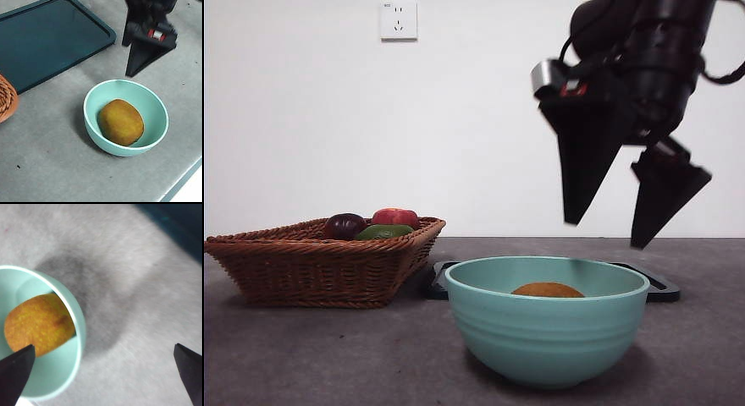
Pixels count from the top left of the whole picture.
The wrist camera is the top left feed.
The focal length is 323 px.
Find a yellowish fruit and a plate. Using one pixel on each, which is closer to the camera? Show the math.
Yellowish fruit: pixel (120, 122), depth ~ 44.9 cm
Plate: pixel (38, 40), depth ~ 56.8 cm
Compare the depths: 44.9 < 56.8
Closer: yellowish fruit
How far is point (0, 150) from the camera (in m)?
0.43
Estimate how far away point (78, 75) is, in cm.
54.3
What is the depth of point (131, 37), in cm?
44.2
